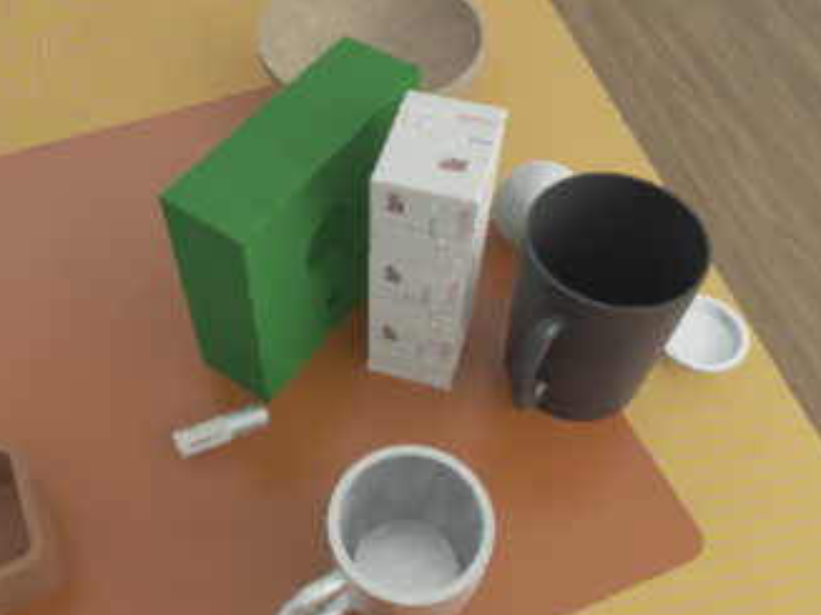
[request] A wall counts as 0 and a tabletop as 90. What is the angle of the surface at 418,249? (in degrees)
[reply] 0
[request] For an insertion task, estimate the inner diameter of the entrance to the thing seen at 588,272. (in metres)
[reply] 0.084
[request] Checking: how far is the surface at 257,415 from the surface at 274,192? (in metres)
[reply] 0.135
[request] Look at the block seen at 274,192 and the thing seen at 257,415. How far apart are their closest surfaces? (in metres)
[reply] 0.004
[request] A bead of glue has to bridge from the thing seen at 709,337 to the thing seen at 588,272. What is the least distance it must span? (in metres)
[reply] 0.011
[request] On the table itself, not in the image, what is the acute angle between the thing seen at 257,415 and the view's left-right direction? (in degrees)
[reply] 26
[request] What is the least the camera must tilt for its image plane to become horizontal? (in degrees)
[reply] 36
